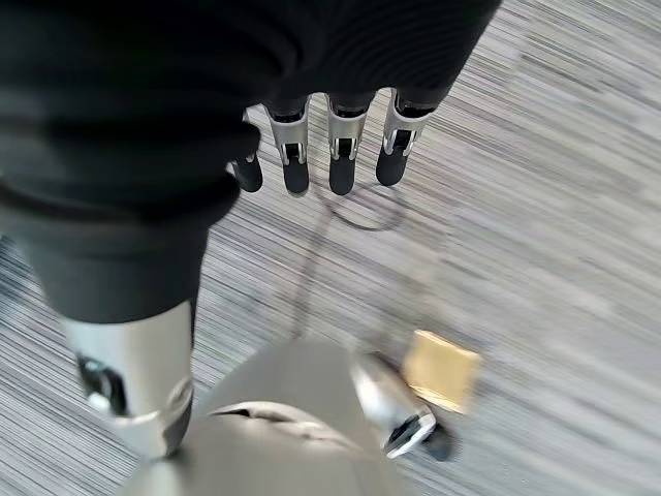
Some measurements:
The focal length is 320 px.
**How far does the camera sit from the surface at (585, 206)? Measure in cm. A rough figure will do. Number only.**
59

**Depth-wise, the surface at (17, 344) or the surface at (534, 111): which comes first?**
surface at (17, 344)

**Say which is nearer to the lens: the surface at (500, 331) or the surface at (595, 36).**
surface at (500, 331)

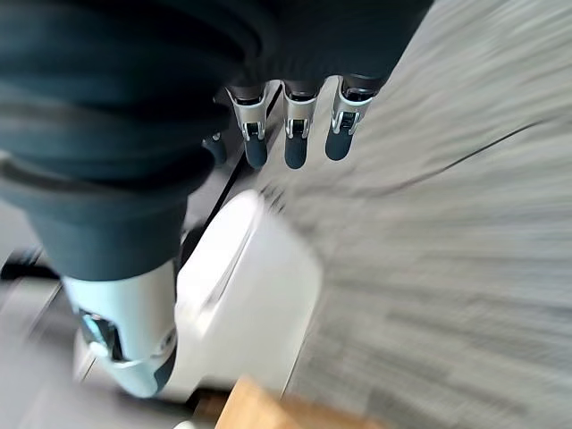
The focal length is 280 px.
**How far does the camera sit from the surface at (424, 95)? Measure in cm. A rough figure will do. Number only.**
110

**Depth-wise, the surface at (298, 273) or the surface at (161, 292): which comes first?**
surface at (161, 292)

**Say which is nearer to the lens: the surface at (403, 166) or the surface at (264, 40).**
surface at (264, 40)

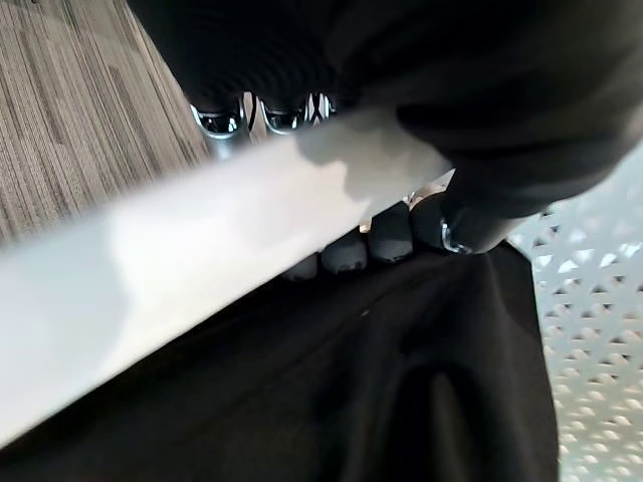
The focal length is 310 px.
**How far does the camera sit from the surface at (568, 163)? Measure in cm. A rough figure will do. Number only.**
6

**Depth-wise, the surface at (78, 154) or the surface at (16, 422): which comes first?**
surface at (16, 422)

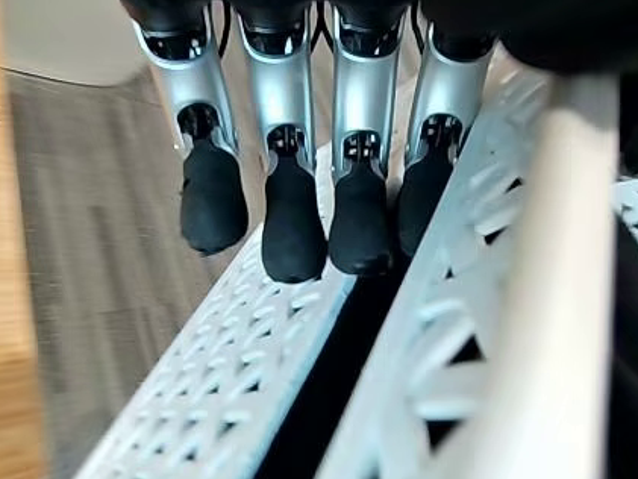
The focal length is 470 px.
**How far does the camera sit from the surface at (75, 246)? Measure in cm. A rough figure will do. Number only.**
76

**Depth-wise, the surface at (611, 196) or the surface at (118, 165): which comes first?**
surface at (611, 196)

